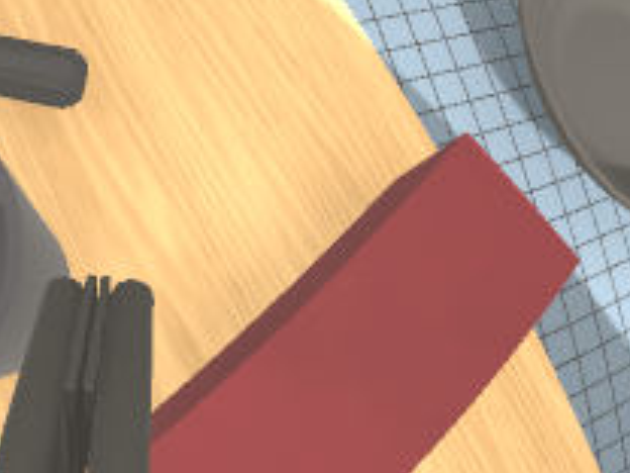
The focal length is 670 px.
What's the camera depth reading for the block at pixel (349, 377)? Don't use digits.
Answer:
Eighteen centimetres
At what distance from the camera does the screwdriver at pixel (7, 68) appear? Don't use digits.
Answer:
Twenty-one centimetres
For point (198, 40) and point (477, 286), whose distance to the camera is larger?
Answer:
Point (198, 40)
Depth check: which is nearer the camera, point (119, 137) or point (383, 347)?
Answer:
Point (383, 347)
